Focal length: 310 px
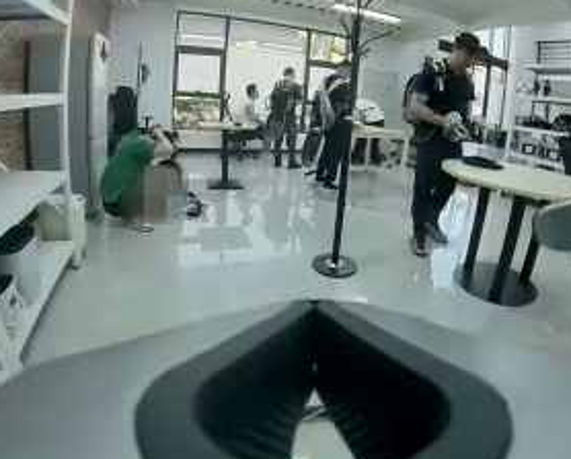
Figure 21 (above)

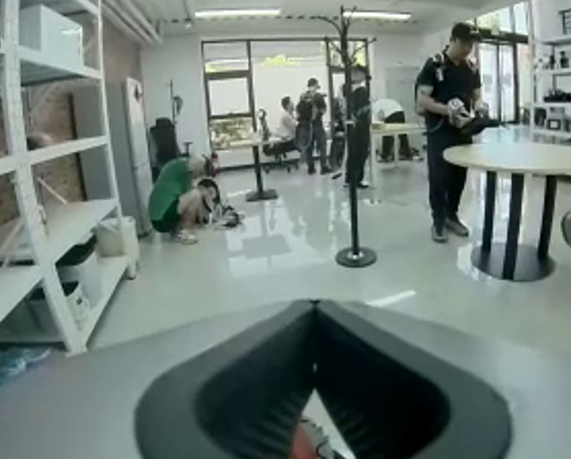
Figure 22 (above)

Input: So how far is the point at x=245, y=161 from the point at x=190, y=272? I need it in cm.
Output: 390
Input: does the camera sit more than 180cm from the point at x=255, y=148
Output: Yes
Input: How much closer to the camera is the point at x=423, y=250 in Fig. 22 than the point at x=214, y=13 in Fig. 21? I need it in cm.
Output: 193
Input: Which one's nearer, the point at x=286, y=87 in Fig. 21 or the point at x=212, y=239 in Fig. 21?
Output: point at x=212, y=239 in Fig. 21
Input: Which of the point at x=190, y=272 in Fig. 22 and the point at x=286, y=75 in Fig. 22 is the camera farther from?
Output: point at x=286, y=75 in Fig. 22
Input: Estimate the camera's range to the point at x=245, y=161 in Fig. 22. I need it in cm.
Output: 577
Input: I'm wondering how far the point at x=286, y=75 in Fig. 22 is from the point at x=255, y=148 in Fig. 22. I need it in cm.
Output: 206
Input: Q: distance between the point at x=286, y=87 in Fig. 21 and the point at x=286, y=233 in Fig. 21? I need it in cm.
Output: 278
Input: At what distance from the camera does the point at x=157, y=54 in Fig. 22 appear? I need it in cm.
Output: 461
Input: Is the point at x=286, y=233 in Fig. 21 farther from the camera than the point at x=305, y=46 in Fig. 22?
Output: No
